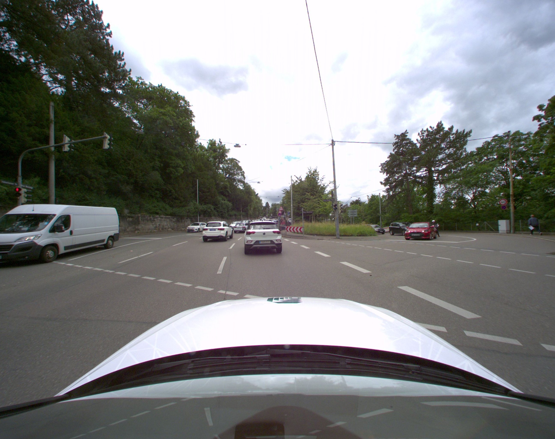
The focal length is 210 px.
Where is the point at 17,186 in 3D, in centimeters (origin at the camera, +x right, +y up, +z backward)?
(-1492, 178, -1172)

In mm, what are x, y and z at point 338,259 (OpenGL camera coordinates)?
(2182, -1536, -7915)

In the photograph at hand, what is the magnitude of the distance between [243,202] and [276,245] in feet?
195

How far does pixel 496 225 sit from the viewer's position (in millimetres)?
24943

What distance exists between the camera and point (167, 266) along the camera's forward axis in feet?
24.1

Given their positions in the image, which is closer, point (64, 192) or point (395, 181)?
point (64, 192)

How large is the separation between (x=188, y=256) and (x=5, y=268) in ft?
19.9

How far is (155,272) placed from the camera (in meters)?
6.41

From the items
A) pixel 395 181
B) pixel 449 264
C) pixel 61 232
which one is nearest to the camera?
pixel 449 264

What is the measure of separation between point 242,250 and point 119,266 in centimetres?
531

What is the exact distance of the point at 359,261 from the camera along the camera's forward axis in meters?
7.47

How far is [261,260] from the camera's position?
8.08 metres

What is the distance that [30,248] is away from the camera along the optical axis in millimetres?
8030

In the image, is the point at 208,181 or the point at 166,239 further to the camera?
the point at 208,181

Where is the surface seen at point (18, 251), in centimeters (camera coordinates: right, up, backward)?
(-1005, -123, -794)

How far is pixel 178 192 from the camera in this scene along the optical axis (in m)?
32.0

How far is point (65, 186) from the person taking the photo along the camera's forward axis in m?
17.6

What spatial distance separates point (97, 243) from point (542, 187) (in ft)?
118

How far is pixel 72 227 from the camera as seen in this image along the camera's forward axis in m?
9.25

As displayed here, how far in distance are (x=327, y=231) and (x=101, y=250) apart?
17640 millimetres

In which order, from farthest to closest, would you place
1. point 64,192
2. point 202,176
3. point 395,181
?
point 202,176, point 395,181, point 64,192

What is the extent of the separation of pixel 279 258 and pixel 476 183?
2818 cm

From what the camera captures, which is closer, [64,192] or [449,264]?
[449,264]
